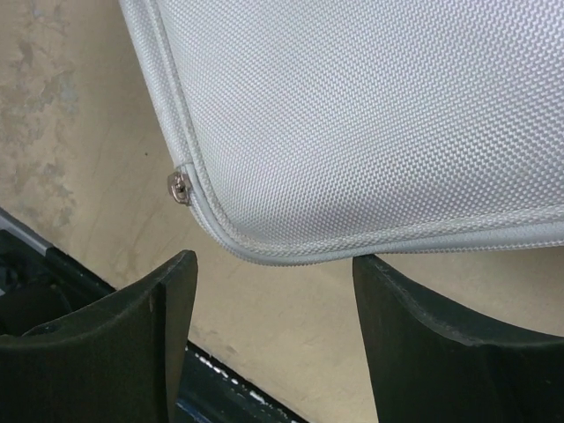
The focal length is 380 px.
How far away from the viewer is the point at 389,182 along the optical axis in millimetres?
117

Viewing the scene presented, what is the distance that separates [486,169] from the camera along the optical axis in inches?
4.13

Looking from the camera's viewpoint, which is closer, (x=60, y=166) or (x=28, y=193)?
(x=60, y=166)

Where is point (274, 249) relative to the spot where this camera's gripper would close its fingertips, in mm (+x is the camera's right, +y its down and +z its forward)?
(0, -3, -5)

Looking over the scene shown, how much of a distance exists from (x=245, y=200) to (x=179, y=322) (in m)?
0.049

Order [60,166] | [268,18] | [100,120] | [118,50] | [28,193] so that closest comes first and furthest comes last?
[268,18], [118,50], [100,120], [60,166], [28,193]

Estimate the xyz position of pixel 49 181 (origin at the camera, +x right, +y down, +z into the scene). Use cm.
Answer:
(-20.8, -2.7, 33.9)

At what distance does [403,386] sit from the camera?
91 mm

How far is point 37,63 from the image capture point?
305mm

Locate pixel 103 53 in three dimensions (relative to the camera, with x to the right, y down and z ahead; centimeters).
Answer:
(-12.8, -11.4, 27.3)

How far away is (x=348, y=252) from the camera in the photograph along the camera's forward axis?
13.1cm

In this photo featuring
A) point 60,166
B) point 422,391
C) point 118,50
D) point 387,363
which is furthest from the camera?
point 60,166

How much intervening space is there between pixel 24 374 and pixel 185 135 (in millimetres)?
117

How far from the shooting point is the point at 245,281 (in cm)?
27.7

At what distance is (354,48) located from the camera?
118 millimetres

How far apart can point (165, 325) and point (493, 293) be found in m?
0.179

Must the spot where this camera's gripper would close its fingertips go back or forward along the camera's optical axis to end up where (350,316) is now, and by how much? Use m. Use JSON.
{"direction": "forward", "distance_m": 0.099}

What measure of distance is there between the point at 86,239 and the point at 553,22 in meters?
0.352

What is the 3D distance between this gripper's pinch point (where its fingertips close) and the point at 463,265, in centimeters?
12.0

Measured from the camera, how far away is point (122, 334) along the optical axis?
3.08 inches

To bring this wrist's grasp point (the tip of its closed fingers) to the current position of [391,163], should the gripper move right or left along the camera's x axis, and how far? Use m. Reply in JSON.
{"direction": "right", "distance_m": 0.036}

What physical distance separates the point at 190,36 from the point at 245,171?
55mm

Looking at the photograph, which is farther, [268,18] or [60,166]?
[60,166]

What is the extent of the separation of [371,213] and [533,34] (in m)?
0.063

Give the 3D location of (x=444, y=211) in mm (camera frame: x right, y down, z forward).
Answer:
(48, 0, 113)

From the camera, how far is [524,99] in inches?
3.92
